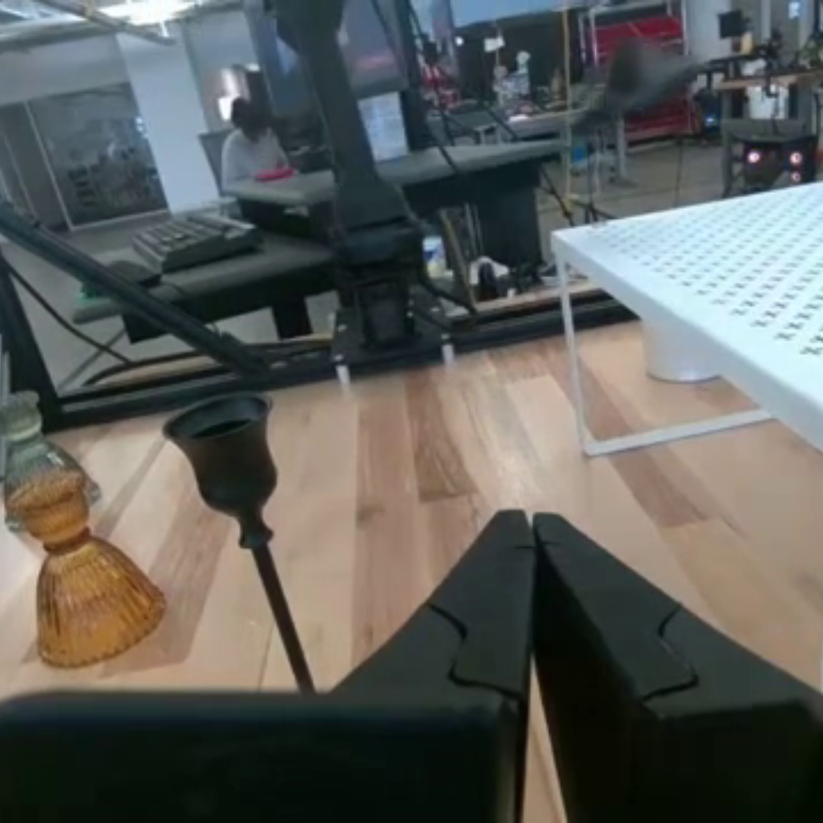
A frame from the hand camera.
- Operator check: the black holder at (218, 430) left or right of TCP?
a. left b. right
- a
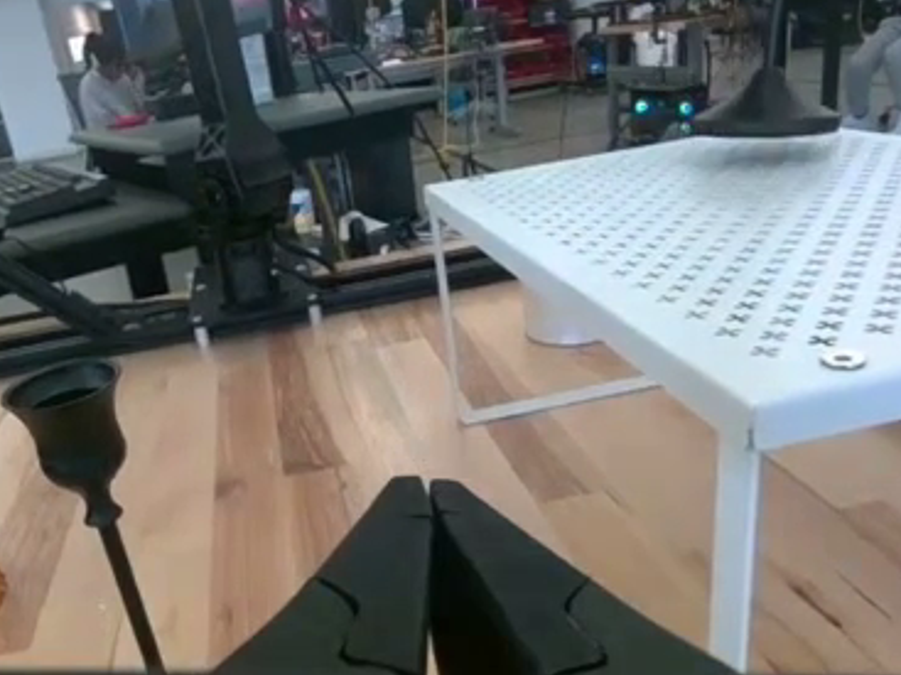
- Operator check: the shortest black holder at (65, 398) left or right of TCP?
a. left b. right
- a
